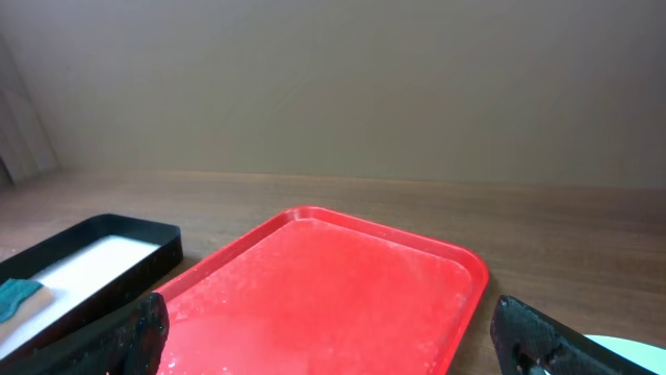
Quick sanity check: is the red tray at 336,295 closer than 70 centimeters to the end effector tips? Write 1 for yes and 0 for no. 1
